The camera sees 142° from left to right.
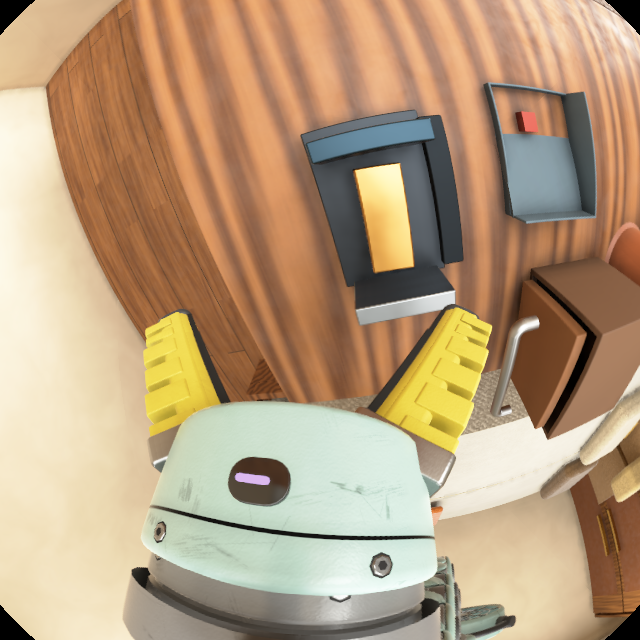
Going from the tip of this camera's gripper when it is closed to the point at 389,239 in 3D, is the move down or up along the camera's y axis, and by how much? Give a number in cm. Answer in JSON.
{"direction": "up", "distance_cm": 7.7}

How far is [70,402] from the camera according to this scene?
859 millimetres

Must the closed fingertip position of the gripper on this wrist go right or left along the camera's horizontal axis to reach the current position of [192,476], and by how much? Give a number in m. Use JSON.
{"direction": "left", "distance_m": 0.018}

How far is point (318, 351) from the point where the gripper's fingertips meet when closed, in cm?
27.0

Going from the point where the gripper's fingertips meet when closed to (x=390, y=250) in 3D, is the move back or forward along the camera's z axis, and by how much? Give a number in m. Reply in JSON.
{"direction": "forward", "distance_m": 0.102}

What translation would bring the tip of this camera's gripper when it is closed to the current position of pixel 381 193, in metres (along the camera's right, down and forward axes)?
(0.054, -0.111, 0.074)

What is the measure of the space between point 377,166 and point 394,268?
0.307 feet

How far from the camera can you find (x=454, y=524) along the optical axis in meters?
1.818

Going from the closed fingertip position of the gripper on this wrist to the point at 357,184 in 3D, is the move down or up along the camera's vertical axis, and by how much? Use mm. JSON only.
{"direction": "up", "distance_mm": 117}

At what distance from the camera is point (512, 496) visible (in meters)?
1.324

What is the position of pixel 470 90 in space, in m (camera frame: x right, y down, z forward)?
(0.162, -0.247, 0.165)

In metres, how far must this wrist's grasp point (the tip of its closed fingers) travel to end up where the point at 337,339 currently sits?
0.253

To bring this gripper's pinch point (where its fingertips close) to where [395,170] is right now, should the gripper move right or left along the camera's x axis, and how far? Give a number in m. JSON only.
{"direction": "right", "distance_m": 0.065}

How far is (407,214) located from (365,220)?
0.037 meters

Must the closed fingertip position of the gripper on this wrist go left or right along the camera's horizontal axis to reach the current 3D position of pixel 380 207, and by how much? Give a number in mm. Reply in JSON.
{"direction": "right", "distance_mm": 54}

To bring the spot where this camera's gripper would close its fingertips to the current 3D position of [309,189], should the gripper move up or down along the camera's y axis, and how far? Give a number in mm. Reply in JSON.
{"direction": "up", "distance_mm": 148}

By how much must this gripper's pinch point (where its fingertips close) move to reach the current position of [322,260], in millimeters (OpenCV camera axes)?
(6, -77, 186)

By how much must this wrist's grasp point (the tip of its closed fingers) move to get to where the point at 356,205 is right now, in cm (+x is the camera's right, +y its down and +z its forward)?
(4.1, -12.4, 12.8)

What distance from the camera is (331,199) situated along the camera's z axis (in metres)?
0.245
